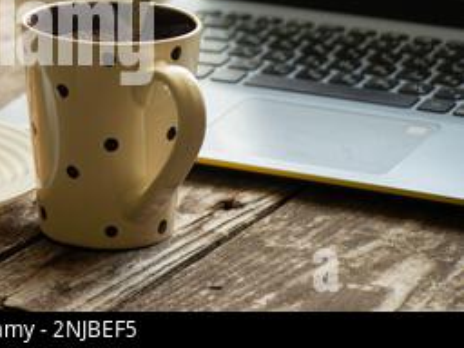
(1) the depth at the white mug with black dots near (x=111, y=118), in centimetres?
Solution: Roughly 96.9 centimetres.
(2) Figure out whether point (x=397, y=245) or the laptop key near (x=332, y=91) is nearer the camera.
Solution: Point (x=397, y=245) is closer to the camera.
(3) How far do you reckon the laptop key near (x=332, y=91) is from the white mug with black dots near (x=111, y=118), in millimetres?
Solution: Approximately 244 millimetres.
